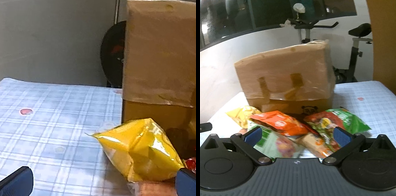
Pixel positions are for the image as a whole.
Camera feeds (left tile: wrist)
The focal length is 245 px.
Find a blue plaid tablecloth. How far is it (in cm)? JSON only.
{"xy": [30, 133], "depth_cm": 41.7}
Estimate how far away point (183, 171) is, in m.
0.13
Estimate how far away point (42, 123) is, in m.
0.45
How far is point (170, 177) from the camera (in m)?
0.26
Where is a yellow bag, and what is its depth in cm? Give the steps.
Pixel: (141, 152)
Endpoints: (121, 124), (161, 181)
Size in the image = sqrt((161 - 121)^2 + (181 - 124)^2) = 70 px
True size: about 8.0 cm
Depth = focal length * true size / size in the image = 245 * 8.0 / 70 = 28.0 cm
